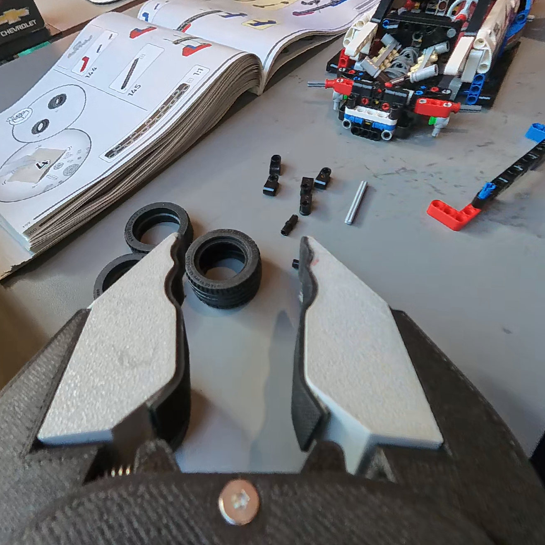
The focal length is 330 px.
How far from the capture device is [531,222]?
220mm

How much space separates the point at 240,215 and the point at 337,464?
18.9 centimetres

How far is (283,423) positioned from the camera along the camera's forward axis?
0.16 m

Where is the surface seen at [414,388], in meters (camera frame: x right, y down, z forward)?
(0.030, 0.025, 0.074)

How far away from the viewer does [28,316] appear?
0.19 m

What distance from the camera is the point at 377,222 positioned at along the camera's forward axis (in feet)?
0.73

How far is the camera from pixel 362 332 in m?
0.09

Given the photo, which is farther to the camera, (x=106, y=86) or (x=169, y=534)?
(x=106, y=86)

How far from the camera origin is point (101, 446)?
59 millimetres

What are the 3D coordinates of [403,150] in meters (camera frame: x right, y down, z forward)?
(0.097, -0.092, 0.259)

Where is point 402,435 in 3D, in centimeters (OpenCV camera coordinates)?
(2.4, 3.0, 6.5)

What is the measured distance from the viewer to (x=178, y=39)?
285 millimetres

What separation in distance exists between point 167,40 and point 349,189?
21.4 cm

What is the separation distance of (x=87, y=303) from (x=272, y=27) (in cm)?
30.1

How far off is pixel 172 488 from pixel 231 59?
294mm

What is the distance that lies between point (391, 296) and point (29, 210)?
235 millimetres

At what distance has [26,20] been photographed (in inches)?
15.56

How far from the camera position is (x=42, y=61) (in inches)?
14.38

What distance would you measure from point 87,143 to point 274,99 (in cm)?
16.6
